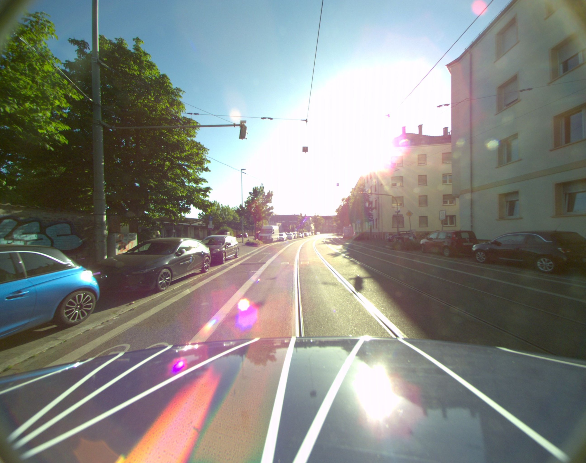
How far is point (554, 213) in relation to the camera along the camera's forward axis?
9.66 meters

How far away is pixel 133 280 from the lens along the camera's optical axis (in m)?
5.13

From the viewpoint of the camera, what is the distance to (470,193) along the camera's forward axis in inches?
560

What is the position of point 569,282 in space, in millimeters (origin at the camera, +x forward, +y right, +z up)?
(6363, 8511, -1496)

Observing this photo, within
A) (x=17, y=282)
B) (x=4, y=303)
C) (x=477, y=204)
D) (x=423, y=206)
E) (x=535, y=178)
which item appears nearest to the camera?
(x=4, y=303)

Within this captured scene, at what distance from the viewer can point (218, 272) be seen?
30.1ft

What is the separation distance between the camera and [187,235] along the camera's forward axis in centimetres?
5183

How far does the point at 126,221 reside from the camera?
11364 mm

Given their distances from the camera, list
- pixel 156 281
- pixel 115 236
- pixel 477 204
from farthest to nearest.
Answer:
pixel 477 204 > pixel 115 236 > pixel 156 281

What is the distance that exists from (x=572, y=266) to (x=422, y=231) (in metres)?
27.1

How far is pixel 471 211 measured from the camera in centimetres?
1416

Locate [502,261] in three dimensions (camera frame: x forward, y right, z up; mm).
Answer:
(8549, 8668, -1125)

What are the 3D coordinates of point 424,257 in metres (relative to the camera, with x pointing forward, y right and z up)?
(12.31, 7.80, -1.44)

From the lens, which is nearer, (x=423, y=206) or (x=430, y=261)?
(x=430, y=261)

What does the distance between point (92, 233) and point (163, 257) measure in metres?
3.53

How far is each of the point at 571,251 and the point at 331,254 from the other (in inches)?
398

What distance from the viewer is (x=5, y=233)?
5440mm

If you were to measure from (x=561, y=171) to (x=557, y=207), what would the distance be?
1.63 metres

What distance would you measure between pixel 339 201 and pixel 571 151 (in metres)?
42.3

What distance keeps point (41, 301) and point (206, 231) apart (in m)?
60.0

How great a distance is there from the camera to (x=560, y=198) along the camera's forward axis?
379 inches

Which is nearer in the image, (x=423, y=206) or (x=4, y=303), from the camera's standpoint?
(x=4, y=303)

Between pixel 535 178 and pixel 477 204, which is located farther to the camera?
pixel 477 204
